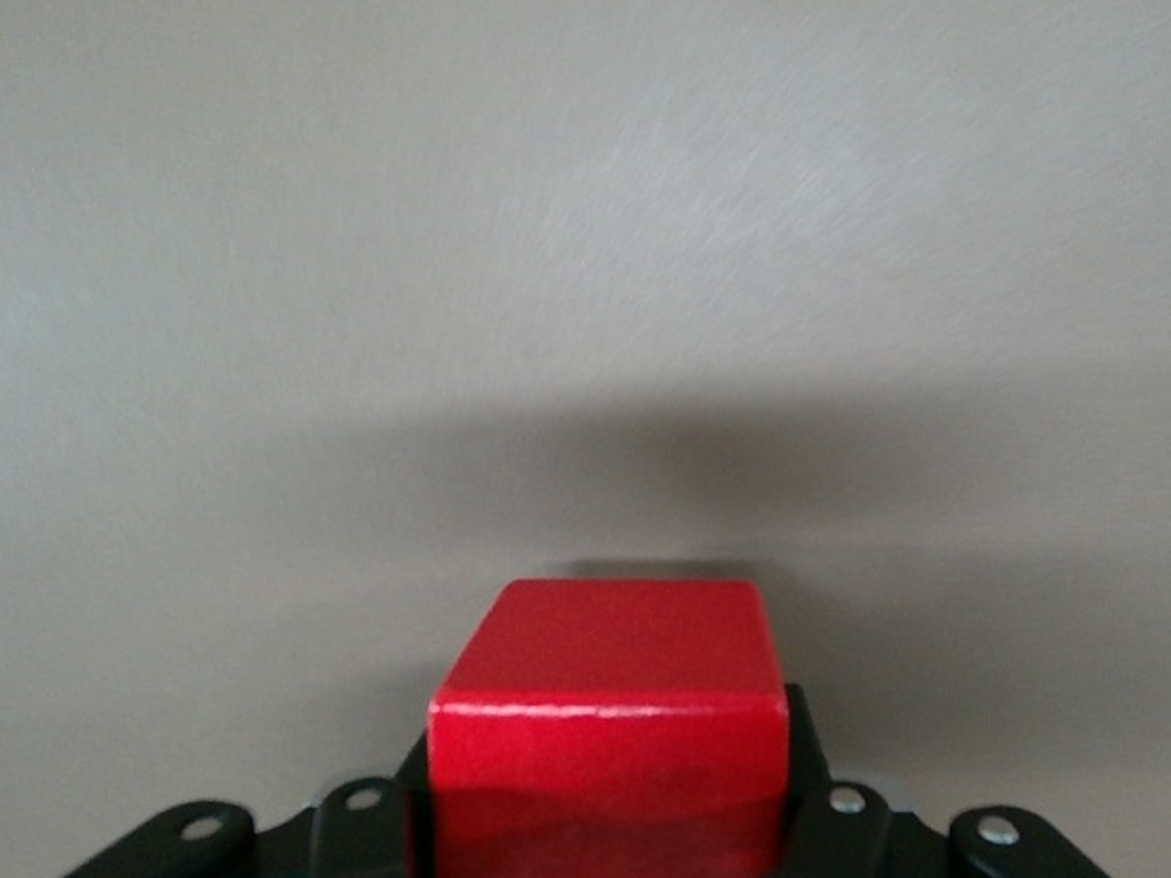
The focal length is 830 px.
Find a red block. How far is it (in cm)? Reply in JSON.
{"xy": [608, 723], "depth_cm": 11.2}
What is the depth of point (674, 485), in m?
0.184
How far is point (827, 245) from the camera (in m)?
0.176
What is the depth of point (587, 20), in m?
0.173
